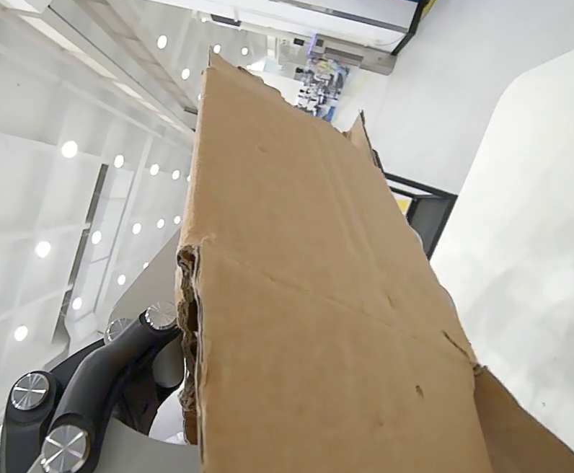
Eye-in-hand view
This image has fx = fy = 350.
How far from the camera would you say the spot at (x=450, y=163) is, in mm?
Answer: That's 2349 millimetres.
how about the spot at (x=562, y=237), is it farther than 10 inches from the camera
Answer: Yes
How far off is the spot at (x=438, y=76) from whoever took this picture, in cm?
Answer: It's about 304.8 centimetres away.
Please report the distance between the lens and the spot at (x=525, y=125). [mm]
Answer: It's about 525 millimetres away.
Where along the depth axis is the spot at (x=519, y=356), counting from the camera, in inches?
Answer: 15.9 inches, roughly.
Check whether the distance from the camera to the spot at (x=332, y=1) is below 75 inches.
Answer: No
